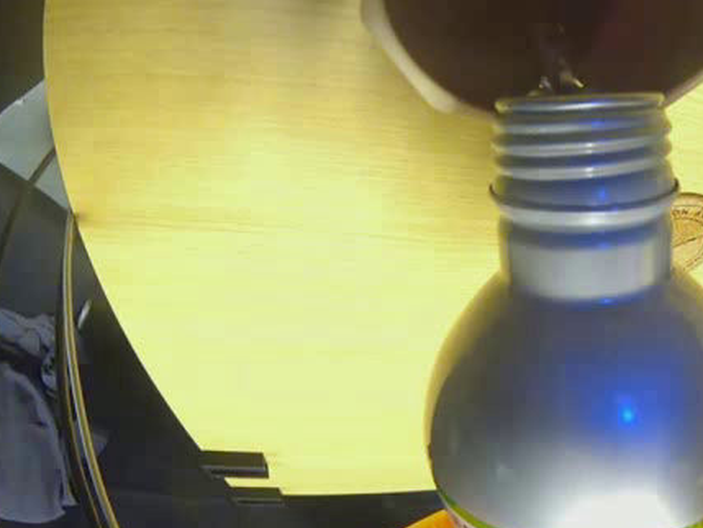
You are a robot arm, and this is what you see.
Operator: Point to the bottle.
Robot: (x=592, y=404)
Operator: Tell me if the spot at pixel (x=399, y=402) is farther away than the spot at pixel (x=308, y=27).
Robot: Yes.
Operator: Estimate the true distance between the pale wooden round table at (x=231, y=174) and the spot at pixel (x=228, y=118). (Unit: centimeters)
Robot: 4 cm.
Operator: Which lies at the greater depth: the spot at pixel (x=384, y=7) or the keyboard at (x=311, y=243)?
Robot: I can't spot any keyboard.
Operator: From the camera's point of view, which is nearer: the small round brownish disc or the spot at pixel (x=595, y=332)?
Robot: The spot at pixel (x=595, y=332).
